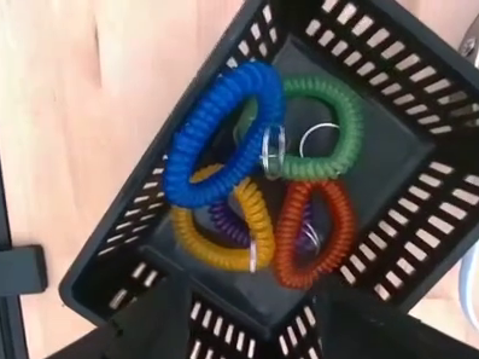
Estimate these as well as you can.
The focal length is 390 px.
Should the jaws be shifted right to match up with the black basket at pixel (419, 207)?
Yes.
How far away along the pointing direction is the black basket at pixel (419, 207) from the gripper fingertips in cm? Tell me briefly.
The black basket at pixel (419, 207) is 6.4 centimetres ahead.
